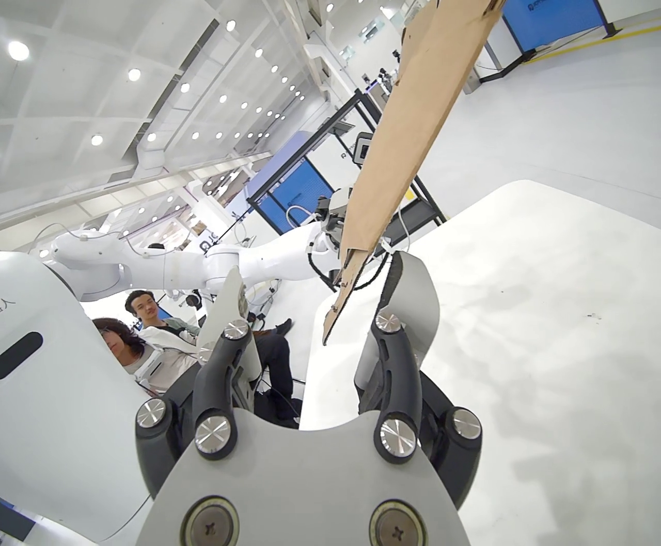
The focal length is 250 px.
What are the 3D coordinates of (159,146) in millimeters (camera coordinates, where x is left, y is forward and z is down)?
(2645, 4197, -2053)

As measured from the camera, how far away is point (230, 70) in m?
3.995

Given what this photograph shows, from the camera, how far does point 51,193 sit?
10.148ft

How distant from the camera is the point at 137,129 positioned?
11.587 ft

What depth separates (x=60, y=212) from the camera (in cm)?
317.4

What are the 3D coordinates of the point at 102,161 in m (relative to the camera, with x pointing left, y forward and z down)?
(3.014, 3.459, -1.505)

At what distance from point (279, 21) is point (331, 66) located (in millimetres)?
1108

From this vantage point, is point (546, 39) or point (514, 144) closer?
point (514, 144)

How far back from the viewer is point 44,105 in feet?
7.434

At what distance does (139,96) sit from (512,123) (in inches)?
169.66

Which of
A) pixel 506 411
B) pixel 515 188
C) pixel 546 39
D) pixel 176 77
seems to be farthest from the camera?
pixel 176 77

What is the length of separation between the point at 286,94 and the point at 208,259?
558.6cm

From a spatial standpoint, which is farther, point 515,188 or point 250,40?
point 250,40

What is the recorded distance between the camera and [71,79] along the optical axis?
2289 millimetres

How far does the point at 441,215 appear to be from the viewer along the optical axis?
4.416ft

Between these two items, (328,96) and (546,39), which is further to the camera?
(328,96)

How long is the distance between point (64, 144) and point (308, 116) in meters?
3.678

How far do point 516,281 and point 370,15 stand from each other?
5.685m

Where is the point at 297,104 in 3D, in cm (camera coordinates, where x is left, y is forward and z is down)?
(32.8, 477.0, -316.1)

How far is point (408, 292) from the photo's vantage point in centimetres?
9.3

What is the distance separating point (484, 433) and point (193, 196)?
17.048ft

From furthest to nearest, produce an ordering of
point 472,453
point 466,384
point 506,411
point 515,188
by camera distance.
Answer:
point 515,188, point 466,384, point 506,411, point 472,453

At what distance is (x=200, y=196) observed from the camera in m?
4.641
